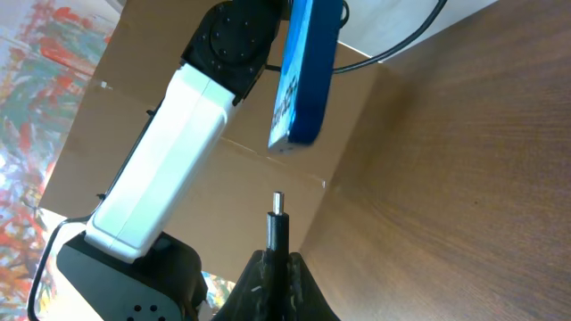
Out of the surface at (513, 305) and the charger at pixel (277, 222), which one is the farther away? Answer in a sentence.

In this photo, of the surface at (513, 305) and the charger at pixel (277, 222), the more distant one is the surface at (513, 305).

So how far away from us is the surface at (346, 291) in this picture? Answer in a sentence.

The depth of the surface at (346, 291) is 56.1 centimeters.

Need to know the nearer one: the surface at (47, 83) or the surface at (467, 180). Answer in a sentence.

Out of the surface at (47, 83) and the surface at (467, 180), closest to the camera is the surface at (467, 180).

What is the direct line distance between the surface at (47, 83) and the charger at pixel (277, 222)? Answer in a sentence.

The 3D distance between the surface at (47, 83) and the charger at pixel (277, 222) comes to 240.9 centimeters.

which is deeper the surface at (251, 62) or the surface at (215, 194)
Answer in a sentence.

In this photo, of the surface at (251, 62) and the surface at (215, 194), the more distant one is the surface at (215, 194).

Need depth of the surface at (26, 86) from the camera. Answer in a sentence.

Seen from the camera, the surface at (26, 86) lies at a depth of 186.7 centimeters.

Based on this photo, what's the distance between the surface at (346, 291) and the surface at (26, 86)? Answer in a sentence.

The surface at (26, 86) lies at a distance from the surface at (346, 291) of about 233.6 centimeters.

